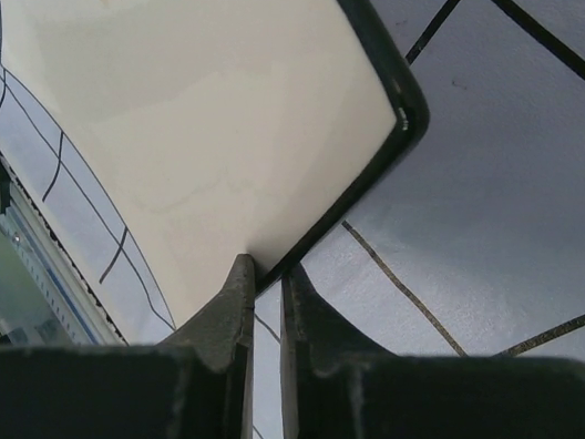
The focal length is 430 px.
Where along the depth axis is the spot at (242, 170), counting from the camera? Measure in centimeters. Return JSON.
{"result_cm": 16.7}
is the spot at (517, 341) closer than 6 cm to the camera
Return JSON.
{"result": false}
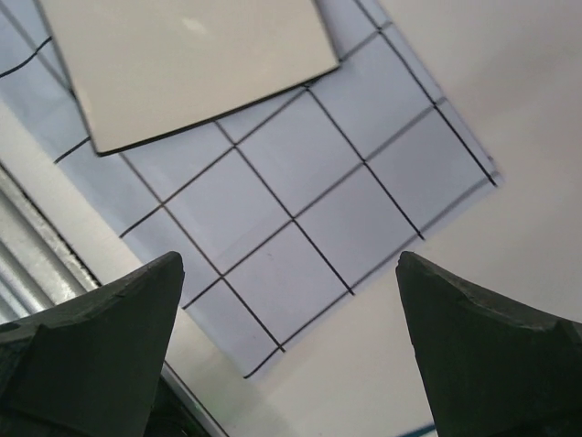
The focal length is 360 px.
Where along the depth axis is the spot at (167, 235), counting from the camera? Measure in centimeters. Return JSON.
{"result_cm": 31.9}
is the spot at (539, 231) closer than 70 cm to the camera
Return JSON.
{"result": true}
